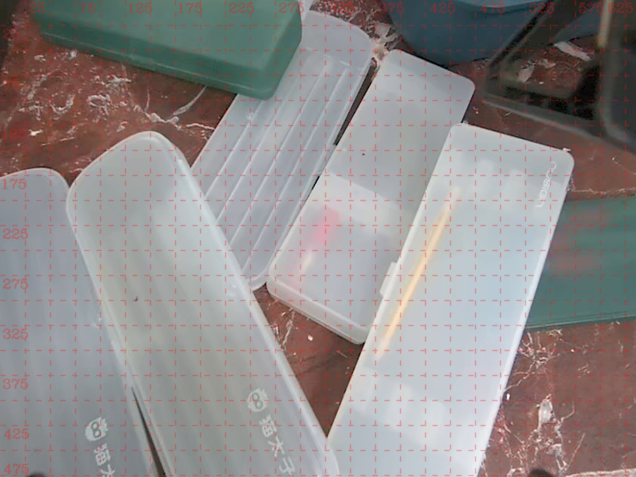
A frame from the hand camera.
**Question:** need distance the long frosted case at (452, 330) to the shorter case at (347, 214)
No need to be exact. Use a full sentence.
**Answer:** The shorter case at (347, 214) lies at a distance from the long frosted case at (452, 330) of about 9 centimeters.

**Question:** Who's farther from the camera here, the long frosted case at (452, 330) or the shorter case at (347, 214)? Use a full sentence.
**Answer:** Of the pair the long frosted case at (452, 330) and the shorter case at (347, 214), the one farther out is the shorter case.

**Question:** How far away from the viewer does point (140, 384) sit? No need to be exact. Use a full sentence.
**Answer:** The camera sees point (140, 384) at a depth of 24 centimeters.

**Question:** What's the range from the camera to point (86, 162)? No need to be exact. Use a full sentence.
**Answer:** The depth of point (86, 162) is 31 centimeters.

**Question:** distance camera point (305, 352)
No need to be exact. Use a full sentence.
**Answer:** The estimated depth of point (305, 352) from the camera is 28 centimeters.

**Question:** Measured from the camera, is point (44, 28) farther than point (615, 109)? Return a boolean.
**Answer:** true

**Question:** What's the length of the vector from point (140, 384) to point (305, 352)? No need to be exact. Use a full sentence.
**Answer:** The distance separating point (140, 384) and point (305, 352) is roughly 10 centimeters.

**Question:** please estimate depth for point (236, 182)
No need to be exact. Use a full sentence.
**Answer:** Point (236, 182) appears at a camera distance of 31 centimeters.

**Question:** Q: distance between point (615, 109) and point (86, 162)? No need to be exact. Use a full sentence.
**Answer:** The straight-line distance between point (615, 109) and point (86, 162) is 30 centimeters.

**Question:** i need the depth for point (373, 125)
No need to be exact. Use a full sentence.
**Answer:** The camera is separated from point (373, 125) by 32 centimeters.

